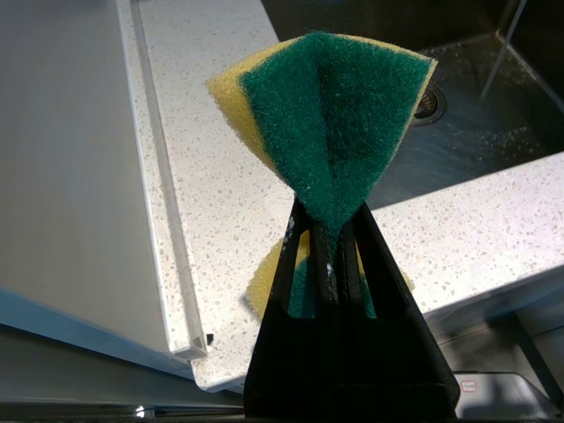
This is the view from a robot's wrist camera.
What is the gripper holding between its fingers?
The gripper is holding a green and yellow sponge between its fingers.
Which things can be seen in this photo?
The photo shows a black gripper, sponges, a speckled countertop and a dark sink with a drain.
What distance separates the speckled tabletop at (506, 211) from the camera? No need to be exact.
337 mm
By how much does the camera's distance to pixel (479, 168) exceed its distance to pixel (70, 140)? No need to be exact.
418 mm
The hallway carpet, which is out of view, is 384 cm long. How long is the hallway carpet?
The hallway carpet is 384 cm long.
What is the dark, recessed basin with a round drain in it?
It is a sink.
